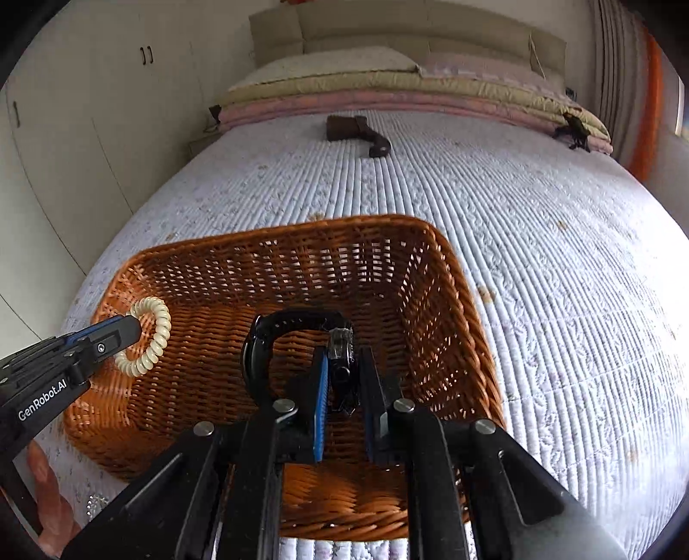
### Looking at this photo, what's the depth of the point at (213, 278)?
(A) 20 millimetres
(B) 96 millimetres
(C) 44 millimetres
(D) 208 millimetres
D

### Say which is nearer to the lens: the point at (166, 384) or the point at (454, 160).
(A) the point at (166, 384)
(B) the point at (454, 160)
A

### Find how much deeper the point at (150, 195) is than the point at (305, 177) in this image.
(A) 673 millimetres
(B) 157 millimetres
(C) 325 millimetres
A

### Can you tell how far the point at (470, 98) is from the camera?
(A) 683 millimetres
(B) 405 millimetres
A

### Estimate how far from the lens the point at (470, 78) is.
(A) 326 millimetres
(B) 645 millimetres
B

